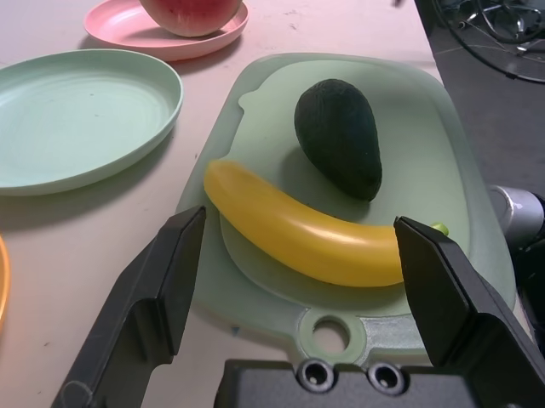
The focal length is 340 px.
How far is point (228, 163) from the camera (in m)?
0.228
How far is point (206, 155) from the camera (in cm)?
27.3
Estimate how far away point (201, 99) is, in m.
0.331
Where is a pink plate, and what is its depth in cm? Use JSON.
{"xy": [120, 23], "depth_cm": 42.8}
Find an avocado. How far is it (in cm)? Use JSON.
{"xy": [335, 129], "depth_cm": 22.2}
